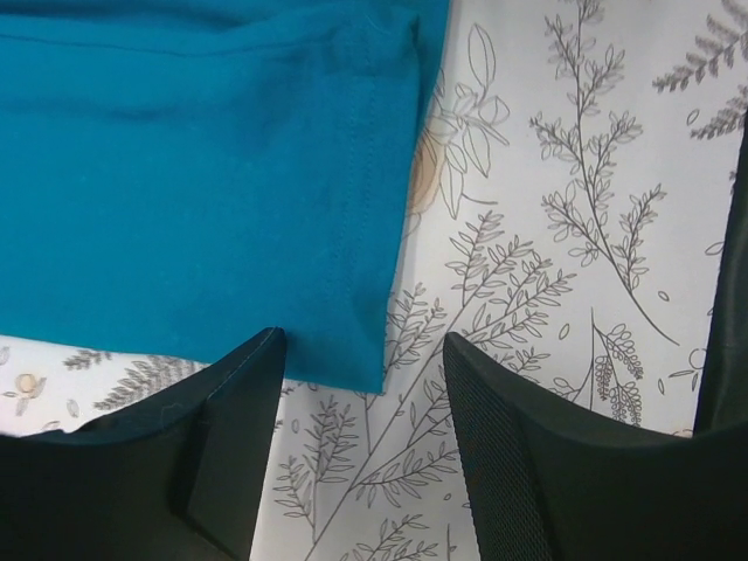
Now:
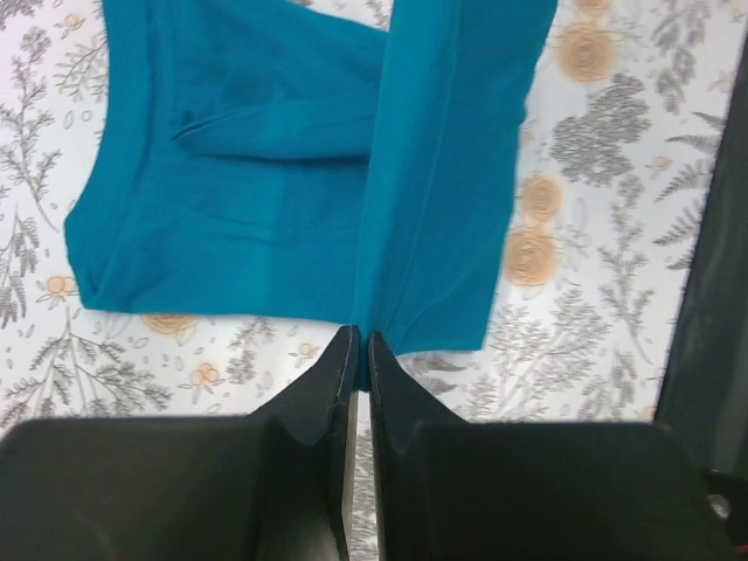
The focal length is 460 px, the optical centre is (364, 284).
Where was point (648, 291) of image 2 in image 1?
[649, 193]
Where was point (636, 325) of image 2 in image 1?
[630, 268]
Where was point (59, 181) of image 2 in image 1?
out of view
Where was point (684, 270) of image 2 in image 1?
[732, 134]
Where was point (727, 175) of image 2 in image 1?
out of view
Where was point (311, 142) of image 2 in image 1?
out of view
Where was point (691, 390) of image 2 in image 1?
out of view
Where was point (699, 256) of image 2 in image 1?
out of view
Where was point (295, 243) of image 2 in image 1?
out of view
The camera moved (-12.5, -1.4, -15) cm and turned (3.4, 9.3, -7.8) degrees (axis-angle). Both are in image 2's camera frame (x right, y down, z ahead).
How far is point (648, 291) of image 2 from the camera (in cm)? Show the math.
Match in image 1: (649, 193)
Lens distortion: small
Without the rotation = (649, 193) rotated by (-3.4, -9.3, 7.8) degrees = (560, 258)
Disparity in x = 560 − 648 = -88 px
Pixels from centre = 560 − 364 = 196 px
Depth = (focal length × move right − pixels from centre × move ahead) / disparity = (460 × (-12.5) − 196 × (-15)) / (-88) = (-5750 − (-2940)) / (-88) = -2810 / (-88) = 31.9 cm
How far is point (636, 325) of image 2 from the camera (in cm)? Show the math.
Match in image 1: (630, 268)
Lens distortion: small
Without the rotation = (630, 268) rotated by (-3.4, -9.3, 7.8) degrees = (537, 324)
Disparity in x = 537 − 636 = -99 px
Pixels from centre = 537 − 364 = 173 px
Depth = (focal length × move right − pixels from centre × move ahead) / disparity = (460 × (-12.5) − 173 × (-15)) / (-99) = (-5750 − (-2595)) / (-99) = -3155 / (-99) = 31.9 cm
